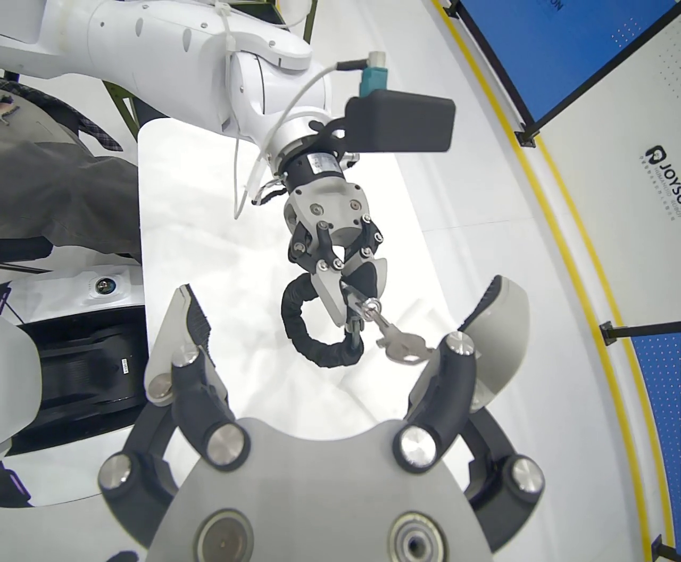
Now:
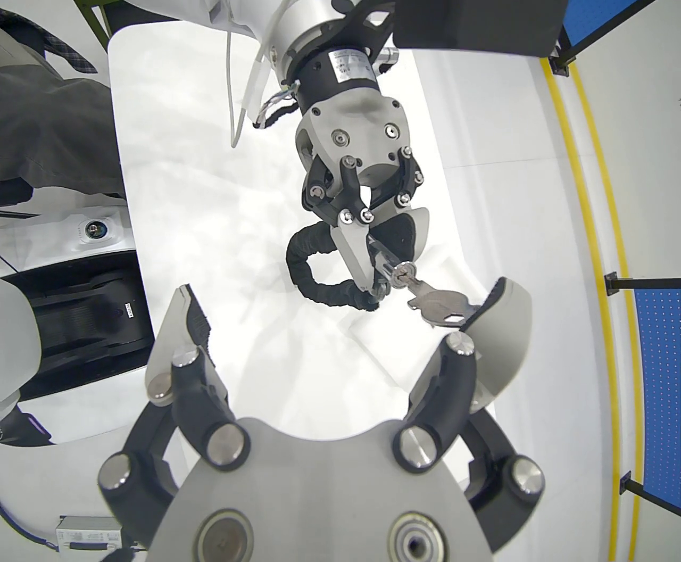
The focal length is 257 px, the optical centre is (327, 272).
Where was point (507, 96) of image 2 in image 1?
[481, 166]
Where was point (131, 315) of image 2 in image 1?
[126, 371]
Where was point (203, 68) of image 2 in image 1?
[217, 153]
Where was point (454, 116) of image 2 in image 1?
[435, 185]
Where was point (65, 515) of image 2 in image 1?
out of view
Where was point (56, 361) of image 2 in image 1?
[46, 416]
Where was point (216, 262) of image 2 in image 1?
[215, 314]
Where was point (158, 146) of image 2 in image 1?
[174, 214]
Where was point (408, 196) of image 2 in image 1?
[370, 249]
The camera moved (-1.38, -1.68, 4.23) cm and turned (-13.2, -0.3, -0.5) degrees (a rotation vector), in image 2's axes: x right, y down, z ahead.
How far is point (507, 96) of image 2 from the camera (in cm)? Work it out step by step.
In image 1: (481, 166)
Lens distortion: too large to triangulate
Depth by eye ~ 138.0 cm
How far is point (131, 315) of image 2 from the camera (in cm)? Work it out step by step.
In image 1: (126, 371)
Lens distortion: small
Without the rotation = (126, 371) rotated by (13.2, 0.3, 0.5) degrees = (139, 306)
Parallax in y = 306 - 315 = -9 px, too small to triangulate
Depth by eye ~ 70.3 cm
